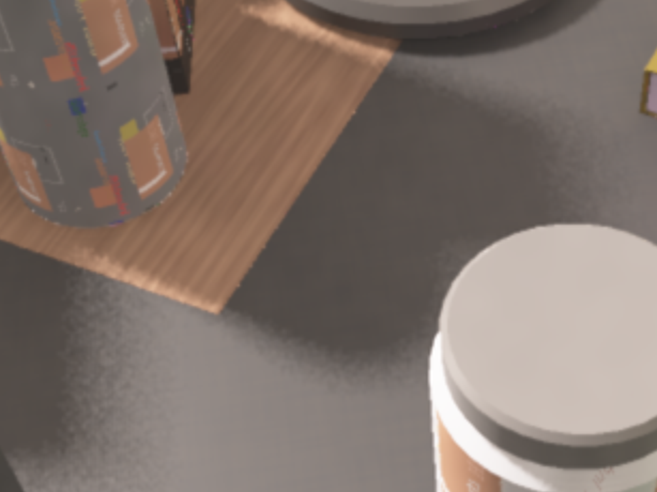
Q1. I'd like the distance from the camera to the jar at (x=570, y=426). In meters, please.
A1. Roughly 0.305 metres from the viewpoint.

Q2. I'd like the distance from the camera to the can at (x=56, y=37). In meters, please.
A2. Roughly 0.439 metres from the viewpoint.

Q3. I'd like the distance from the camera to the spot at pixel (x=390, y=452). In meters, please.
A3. Roughly 0.436 metres from the viewpoint.

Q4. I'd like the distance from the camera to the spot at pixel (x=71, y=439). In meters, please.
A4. Roughly 0.452 metres from the viewpoint.

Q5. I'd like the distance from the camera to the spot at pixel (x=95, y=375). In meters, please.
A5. Roughly 0.468 metres from the viewpoint.

